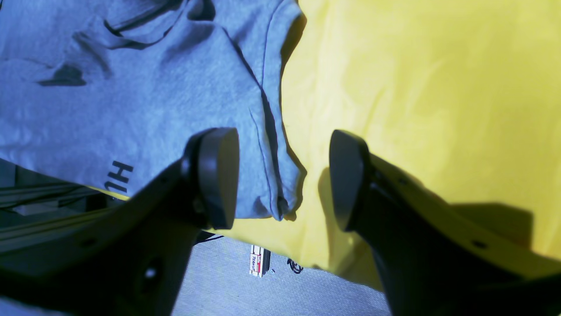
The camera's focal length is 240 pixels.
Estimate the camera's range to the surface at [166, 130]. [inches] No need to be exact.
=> Around 10 in.
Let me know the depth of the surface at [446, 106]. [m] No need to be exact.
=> 0.18 m or so.
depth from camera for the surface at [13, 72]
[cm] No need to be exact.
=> About 35 cm from the camera.
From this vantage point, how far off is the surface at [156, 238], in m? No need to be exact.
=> The depth is 0.07 m.
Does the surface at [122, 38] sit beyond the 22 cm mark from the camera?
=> yes
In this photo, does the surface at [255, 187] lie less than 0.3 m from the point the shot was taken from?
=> yes
